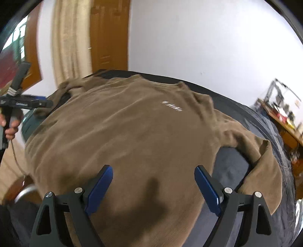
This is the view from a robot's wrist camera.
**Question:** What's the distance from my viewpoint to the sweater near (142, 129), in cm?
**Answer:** 25.4 centimeters.

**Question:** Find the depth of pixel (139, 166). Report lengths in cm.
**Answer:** 19.2 centimeters.

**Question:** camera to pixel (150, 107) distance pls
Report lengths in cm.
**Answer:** 31.6 centimeters.

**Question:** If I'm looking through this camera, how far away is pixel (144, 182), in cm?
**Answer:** 17.0 centimeters.

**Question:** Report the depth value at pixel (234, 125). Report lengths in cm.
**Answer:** 28.4 centimeters.

